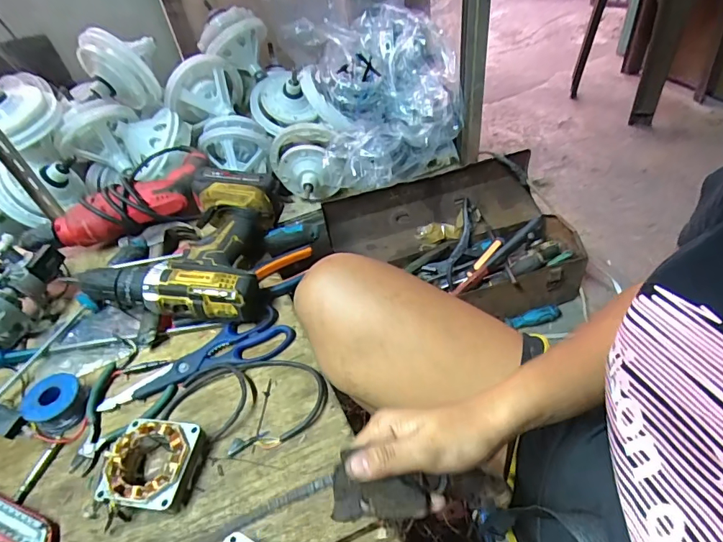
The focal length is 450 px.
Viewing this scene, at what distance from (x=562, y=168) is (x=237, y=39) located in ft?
3.01

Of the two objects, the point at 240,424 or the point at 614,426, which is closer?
the point at 614,426

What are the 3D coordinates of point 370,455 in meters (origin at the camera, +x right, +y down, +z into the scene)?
(0.007, 0.122, 0.300)

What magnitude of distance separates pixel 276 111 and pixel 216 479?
709mm

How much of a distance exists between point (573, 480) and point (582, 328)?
0.12m

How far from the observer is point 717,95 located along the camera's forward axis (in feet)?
4.52

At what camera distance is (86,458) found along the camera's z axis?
0.47 meters

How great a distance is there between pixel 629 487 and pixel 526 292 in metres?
0.65

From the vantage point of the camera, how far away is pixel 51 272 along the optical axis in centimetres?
59.4

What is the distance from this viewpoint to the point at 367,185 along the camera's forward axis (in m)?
0.89

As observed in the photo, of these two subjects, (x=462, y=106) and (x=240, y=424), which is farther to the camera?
(x=462, y=106)

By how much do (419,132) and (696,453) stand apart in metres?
0.82

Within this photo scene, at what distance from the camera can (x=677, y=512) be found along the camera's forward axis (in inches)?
7.65

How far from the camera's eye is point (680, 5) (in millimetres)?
1135

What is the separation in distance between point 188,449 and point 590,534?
343 mm

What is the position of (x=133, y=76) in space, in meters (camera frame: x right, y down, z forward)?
(-0.394, -0.339, 0.815)

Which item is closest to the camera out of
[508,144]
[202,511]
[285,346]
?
[202,511]

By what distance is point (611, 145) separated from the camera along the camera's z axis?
1.31m

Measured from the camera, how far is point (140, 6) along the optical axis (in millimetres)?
1082

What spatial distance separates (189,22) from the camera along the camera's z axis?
3.405 ft

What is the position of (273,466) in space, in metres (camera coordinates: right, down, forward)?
(-0.083, 0.187, 0.440)

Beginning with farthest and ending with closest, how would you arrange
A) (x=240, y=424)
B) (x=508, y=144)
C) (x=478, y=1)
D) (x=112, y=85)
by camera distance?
1. (x=508, y=144)
2. (x=112, y=85)
3. (x=478, y=1)
4. (x=240, y=424)

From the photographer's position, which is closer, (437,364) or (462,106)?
(437,364)
